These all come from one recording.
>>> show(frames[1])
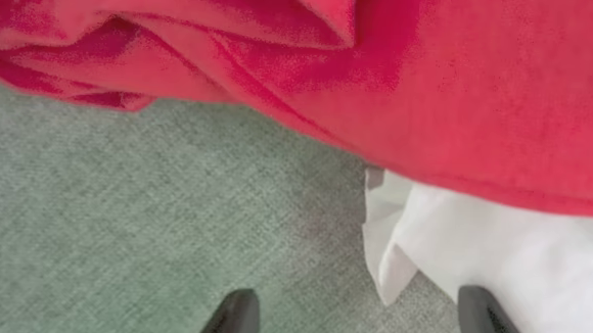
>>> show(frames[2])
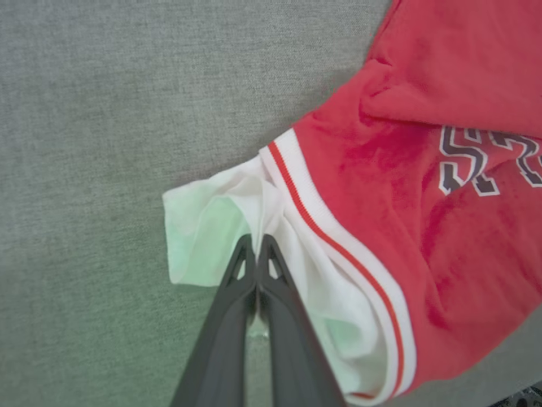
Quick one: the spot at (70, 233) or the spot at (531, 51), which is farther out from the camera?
spot at (531, 51)
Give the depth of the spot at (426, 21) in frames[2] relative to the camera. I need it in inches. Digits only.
6.4
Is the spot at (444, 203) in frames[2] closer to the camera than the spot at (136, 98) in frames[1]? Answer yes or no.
No.
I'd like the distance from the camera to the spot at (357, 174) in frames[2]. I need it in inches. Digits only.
5.7
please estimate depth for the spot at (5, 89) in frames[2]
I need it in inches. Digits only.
5.0
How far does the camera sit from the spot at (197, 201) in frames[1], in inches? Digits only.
5.6
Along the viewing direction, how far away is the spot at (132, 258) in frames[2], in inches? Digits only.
5.3
